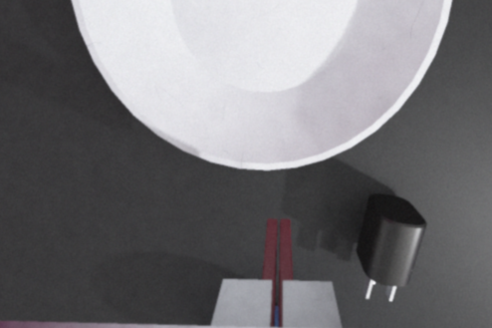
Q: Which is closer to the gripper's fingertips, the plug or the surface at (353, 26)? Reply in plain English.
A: The plug is nearest.
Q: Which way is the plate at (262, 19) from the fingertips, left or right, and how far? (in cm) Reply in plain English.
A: I'd say 0.8 cm to the left.
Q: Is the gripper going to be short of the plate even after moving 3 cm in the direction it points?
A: yes
